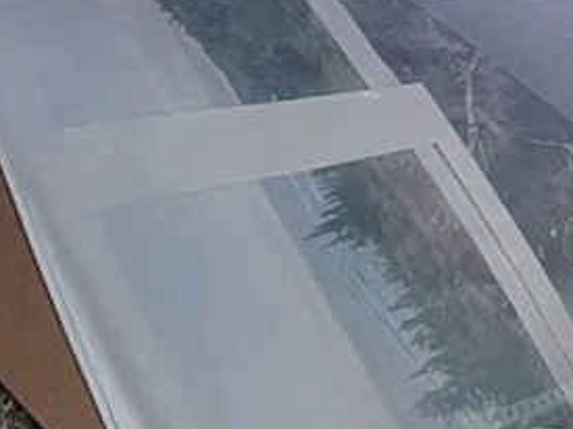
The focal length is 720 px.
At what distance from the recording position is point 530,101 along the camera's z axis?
1.921 ft

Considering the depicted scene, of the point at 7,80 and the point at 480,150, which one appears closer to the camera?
the point at 7,80

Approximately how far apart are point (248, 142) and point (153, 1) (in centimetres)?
11.8

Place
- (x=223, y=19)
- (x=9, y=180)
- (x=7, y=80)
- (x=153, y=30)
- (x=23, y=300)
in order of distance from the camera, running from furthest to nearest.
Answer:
(x=223, y=19), (x=153, y=30), (x=7, y=80), (x=9, y=180), (x=23, y=300)

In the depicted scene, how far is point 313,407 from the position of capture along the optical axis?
32.6 cm

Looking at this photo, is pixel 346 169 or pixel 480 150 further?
pixel 480 150

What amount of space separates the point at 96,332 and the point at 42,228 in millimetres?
55

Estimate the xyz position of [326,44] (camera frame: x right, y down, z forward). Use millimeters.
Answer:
(29, -118, 491)

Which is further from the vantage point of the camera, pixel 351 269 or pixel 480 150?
pixel 480 150

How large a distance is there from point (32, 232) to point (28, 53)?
0.375 ft

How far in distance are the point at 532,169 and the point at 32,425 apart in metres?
0.41

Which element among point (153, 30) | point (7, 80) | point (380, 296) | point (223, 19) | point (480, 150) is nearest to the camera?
point (7, 80)

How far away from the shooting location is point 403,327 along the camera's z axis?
37.7cm

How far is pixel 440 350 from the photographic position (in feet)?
1.25

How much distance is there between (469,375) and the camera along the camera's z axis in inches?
14.96

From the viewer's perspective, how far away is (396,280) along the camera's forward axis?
395mm

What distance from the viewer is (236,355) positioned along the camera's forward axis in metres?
0.32

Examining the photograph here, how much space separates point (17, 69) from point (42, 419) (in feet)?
0.62

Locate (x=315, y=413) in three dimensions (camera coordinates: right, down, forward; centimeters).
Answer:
(1.4, 9.2, 32.4)

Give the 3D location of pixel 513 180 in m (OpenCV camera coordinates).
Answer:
(0.166, -0.025, 0.504)

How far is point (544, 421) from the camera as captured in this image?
388mm

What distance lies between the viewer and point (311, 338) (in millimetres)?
347

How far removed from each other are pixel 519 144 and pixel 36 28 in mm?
362
